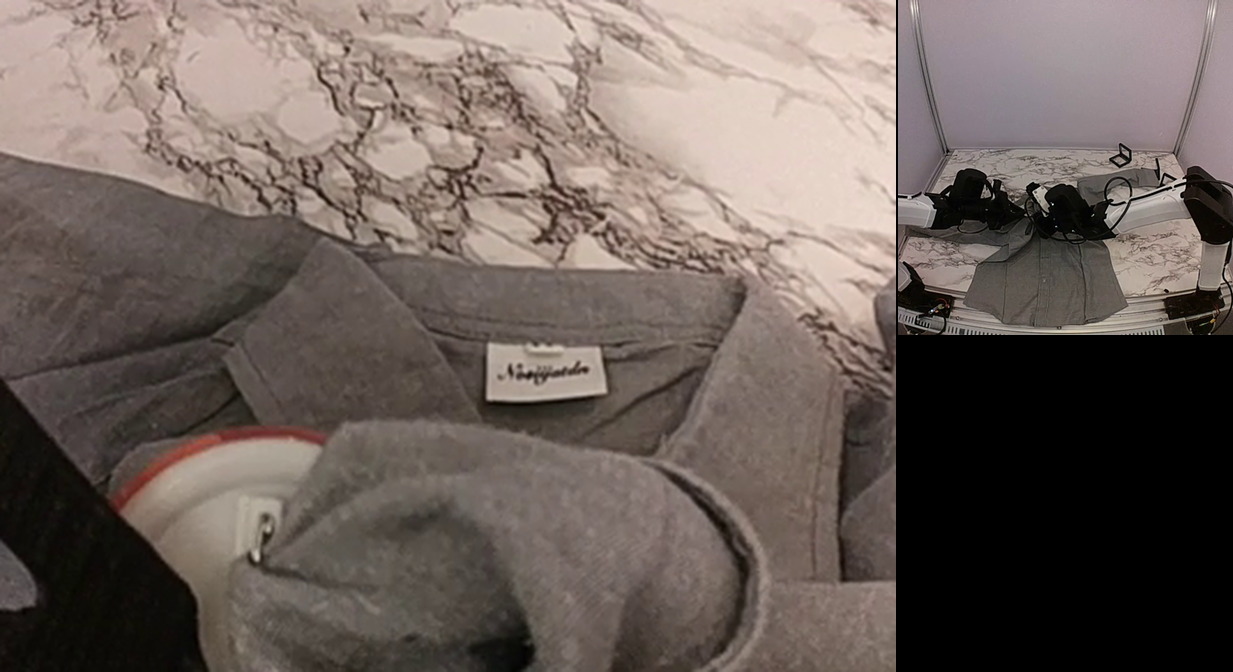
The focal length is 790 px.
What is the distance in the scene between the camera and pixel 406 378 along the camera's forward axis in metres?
0.20

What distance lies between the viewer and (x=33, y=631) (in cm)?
6.0

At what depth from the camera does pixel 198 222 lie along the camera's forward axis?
0.853ft

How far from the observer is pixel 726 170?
27.8 cm

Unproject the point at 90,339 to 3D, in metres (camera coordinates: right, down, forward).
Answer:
(-0.111, 0.000, 0.231)

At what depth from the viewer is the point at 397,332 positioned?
207 mm

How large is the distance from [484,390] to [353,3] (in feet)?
0.73

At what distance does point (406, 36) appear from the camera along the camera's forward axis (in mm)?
330

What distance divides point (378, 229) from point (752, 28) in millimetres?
213

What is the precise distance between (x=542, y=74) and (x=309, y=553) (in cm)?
26.9

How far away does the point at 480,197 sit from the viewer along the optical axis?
0.27m

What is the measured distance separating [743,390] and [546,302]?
6.4 cm

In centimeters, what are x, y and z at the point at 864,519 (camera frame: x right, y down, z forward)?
(11.0, 4.6, 18.6)

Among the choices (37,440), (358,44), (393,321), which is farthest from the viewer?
(358,44)

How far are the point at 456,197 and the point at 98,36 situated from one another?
8.51 inches

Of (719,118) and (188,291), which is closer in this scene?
(188,291)

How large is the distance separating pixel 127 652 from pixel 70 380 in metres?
0.18

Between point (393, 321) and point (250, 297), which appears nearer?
point (393, 321)

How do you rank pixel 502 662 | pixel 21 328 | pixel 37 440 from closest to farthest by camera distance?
1. pixel 37 440
2. pixel 502 662
3. pixel 21 328

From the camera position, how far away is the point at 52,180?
27.6 cm

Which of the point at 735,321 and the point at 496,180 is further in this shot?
the point at 496,180

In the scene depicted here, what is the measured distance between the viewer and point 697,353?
0.22 m

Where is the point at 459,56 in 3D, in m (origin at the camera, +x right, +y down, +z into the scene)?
(0.006, -0.117, 0.320)
